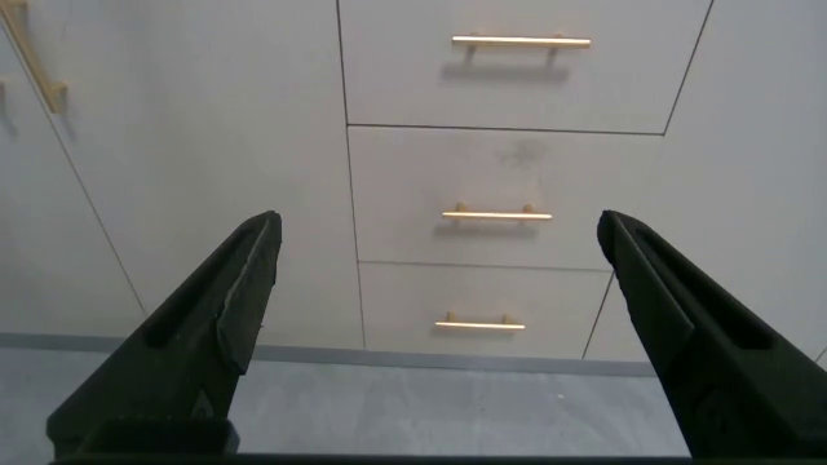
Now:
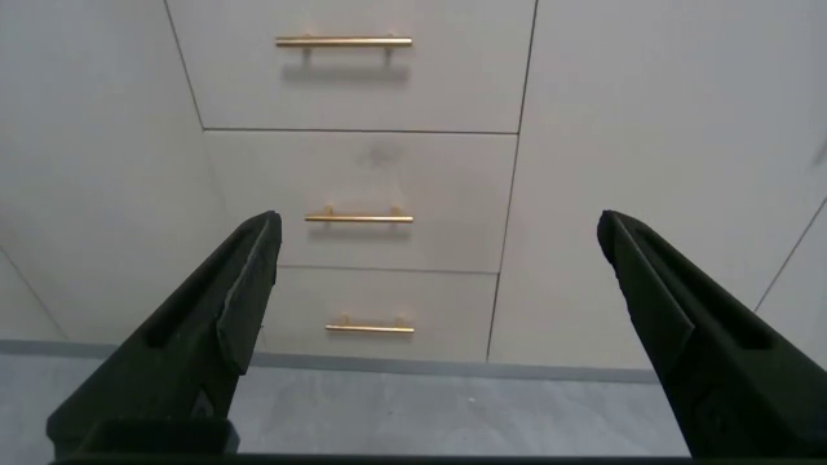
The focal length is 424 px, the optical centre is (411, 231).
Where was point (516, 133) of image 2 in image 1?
[661, 134]
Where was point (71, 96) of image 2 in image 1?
[219, 91]
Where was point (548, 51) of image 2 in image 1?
[711, 53]
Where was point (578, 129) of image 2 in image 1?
[722, 130]
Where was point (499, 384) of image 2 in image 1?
[586, 381]
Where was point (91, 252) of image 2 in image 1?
[198, 250]
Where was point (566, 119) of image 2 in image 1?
[713, 120]
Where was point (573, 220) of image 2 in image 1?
[696, 218]
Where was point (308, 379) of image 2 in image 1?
[397, 378]
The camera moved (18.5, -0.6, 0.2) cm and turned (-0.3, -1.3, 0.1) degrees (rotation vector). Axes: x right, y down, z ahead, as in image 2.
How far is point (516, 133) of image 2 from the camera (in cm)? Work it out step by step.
Same point in image 1: (661, 134)
Lens distortion: small
Without the rotation = (661, 134) rotated by (0.3, 1.3, -0.1) degrees = (674, 130)
Shift in x = 674 - 516 = 158 px
Pixels from centre = 674 - 411 = 263 px
Depth = (focal length * move right - pixels from centre * move ahead) / shift = (424 * 18.5 - 263 * 0.2) / 158 = (7844 - 52.6) / 158 = 7791.4 / 158 = 49.3 cm
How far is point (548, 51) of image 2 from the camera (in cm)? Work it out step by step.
Same point in image 1: (711, 53)
Lens distortion: small
Without the rotation = (711, 53) rotated by (0.3, 1.3, -0.1) degrees = (726, 47)
Shift in x = 726 - 548 = 178 px
Pixels from centre = 726 - 411 = 315 px
Depth = (focal length * move right - pixels from centre * move ahead) / shift = (424 * 18.5 - 315 * 0.2) / 178 = (7844 - 63) / 178 = 7781 / 178 = 43.7 cm
